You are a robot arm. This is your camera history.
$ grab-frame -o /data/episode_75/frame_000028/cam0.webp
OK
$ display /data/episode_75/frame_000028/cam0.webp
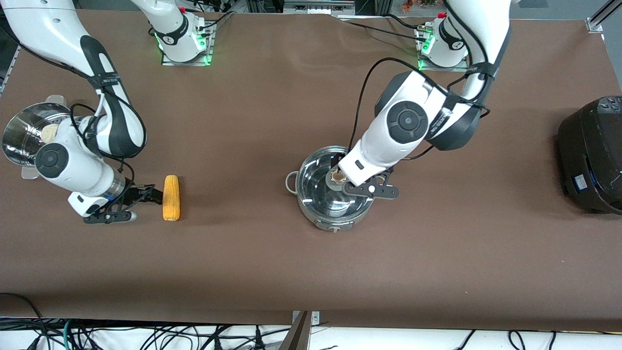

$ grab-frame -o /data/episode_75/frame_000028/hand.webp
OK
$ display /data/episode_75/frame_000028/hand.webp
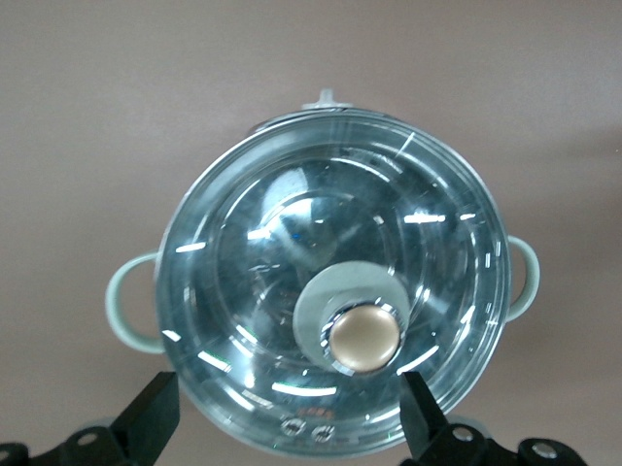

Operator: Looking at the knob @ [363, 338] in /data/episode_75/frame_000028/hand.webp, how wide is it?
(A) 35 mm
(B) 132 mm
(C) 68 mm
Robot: A
